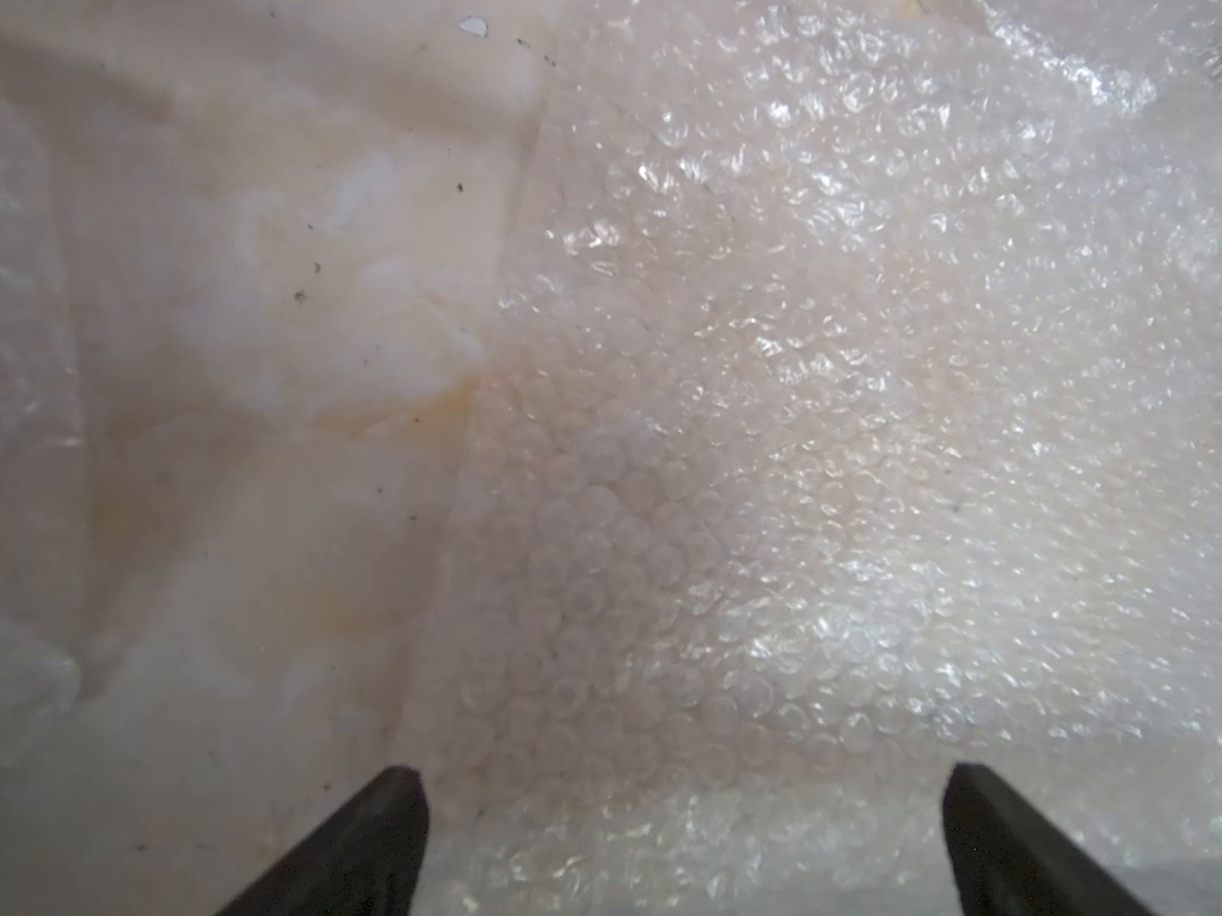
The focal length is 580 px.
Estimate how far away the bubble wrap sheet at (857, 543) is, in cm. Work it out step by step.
Real size ≈ 25.3 cm
Endpoints: (851, 11), (861, 886)
Size in pixels = √((861 - 851)² + (886 - 11)²) = 875 px
Depth = focal length × real size / size in pixels = 580 × 25.3 / 875 = 16.8 cm
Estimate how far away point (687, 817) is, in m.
0.141
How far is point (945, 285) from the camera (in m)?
0.190
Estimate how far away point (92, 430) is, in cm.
11.4
